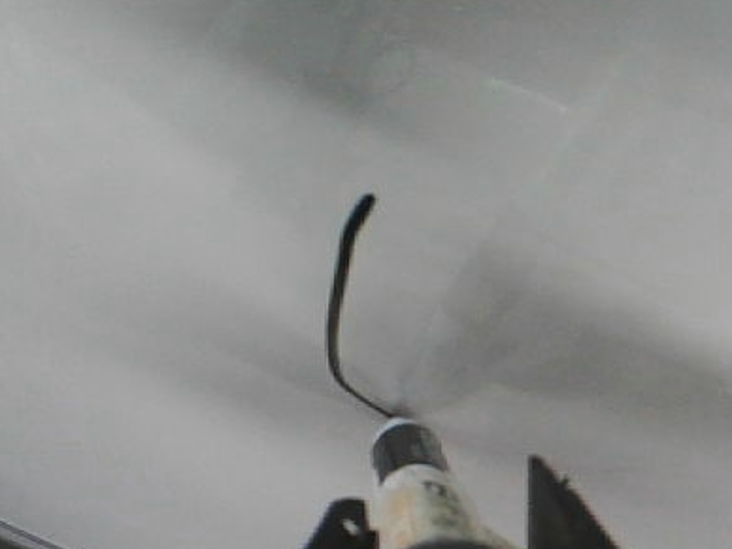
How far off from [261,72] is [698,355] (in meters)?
0.098

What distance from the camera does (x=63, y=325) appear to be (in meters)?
0.232

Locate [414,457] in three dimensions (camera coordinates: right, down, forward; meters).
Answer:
(0.009, 0.036, 0.179)

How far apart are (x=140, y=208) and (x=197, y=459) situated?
2.98 inches

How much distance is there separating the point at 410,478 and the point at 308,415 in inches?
3.22

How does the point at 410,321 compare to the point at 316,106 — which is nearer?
the point at 316,106

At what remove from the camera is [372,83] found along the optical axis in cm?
16.7

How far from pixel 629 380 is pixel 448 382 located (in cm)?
4.0

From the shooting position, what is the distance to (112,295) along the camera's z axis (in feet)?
0.720

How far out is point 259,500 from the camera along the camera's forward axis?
0.246 meters

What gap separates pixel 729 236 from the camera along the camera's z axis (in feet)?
0.521

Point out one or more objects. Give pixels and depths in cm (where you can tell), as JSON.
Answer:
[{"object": "marker", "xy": [414, 489], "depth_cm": 12.4}, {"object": "stroke", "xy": [334, 306]}]

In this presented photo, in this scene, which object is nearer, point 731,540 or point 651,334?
point 651,334

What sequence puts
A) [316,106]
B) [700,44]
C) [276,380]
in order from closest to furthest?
[700,44], [316,106], [276,380]

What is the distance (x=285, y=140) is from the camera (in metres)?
0.178

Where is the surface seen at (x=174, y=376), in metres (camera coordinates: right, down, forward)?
(-0.046, 0.025, 0.227)

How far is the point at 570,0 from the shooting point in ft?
0.490

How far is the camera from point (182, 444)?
9.54 inches
